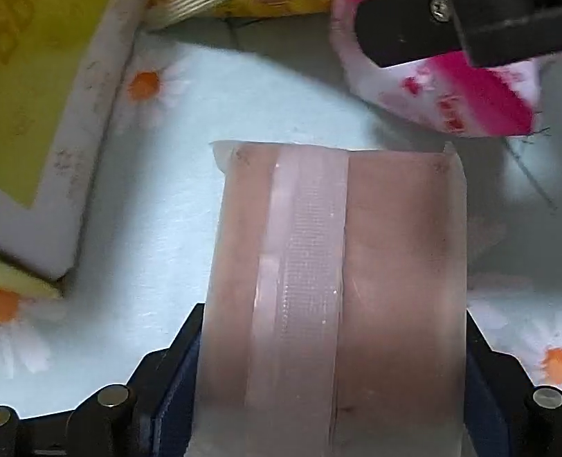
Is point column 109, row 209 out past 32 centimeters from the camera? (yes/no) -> No.
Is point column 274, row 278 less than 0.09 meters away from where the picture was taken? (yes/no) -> No.
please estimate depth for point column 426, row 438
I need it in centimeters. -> 9.7
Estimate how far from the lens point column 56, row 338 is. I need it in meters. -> 0.138
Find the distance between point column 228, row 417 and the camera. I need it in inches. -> 3.9
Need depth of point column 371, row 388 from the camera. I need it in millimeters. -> 102
